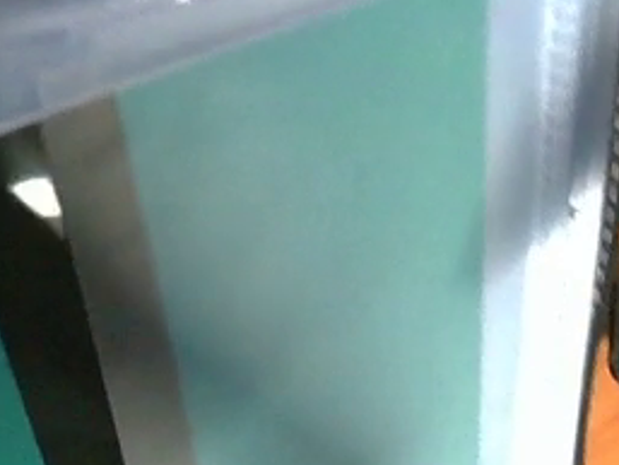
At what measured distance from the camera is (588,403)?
4.75 inches

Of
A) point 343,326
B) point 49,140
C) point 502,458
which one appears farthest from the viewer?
point 502,458

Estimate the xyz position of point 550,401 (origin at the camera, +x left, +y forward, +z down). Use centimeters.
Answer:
(-2.9, 11.4, 2.0)

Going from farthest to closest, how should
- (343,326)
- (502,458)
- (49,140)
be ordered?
(502,458), (343,326), (49,140)

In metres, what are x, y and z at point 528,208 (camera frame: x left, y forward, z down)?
(-0.022, 0.098, -0.002)

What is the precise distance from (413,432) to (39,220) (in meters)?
0.050

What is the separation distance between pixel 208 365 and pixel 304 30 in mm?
29

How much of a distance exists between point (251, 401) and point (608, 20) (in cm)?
5.0

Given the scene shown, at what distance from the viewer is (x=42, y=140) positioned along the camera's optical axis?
65 millimetres

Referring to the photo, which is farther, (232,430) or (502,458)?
(502,458)

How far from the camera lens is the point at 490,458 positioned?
110 mm

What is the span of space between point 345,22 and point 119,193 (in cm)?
2.2

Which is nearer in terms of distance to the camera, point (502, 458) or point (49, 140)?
point (49, 140)

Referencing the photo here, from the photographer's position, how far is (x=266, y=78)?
0.241 feet

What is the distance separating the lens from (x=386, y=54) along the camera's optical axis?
7.9 cm

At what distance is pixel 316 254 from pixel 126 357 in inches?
0.76

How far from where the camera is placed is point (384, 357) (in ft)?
0.307

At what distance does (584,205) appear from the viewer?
10.3cm

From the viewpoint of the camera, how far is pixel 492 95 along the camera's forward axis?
88mm

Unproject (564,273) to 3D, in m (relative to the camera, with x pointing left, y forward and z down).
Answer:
(-0.028, 0.106, 0.005)

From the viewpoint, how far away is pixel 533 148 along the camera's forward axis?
0.308 feet
